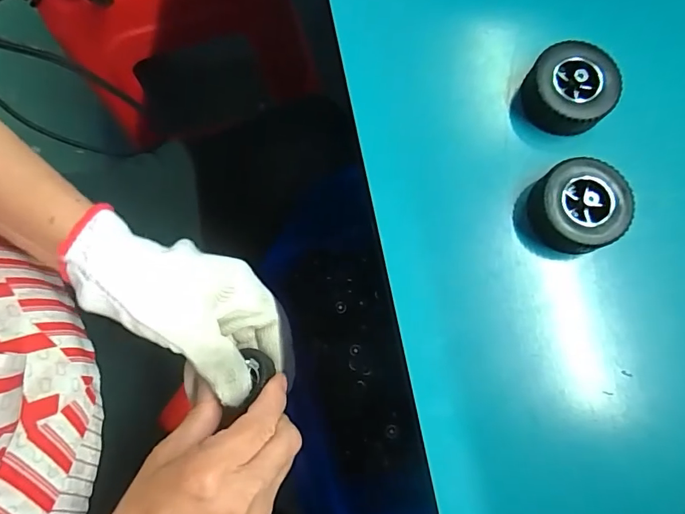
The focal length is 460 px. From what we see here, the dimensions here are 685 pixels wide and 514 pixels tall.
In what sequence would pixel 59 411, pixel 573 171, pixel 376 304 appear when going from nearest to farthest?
1. pixel 573 171
2. pixel 59 411
3. pixel 376 304

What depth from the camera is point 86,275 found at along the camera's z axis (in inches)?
10.08

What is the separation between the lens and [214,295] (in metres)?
0.28

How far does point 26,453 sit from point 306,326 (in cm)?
66.9

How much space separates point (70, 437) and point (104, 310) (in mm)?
75

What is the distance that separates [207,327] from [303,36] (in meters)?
0.45

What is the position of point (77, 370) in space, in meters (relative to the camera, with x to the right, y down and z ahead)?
(-0.161, 0.069, 0.279)

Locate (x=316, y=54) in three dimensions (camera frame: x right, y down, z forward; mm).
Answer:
(-33, -259, 591)

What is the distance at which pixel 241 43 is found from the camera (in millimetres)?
602

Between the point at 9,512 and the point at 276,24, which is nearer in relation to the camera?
the point at 9,512

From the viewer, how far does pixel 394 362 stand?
86.0cm

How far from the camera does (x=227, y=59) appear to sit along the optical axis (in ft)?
2.00

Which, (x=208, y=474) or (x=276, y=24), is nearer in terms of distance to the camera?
(x=208, y=474)

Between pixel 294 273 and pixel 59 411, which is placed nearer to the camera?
pixel 59 411

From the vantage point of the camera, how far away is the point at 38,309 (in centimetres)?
27.5

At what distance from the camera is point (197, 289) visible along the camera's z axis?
0.888 feet

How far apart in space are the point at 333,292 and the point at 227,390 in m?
0.64

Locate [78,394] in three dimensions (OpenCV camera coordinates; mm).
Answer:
(-158, 83, 275)

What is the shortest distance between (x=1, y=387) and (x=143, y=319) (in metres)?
0.07

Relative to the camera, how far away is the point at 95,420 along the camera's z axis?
28.6cm

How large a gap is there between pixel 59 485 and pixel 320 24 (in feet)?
1.77

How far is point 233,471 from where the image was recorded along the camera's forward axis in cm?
23.1

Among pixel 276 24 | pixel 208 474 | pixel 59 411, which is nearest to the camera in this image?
pixel 208 474
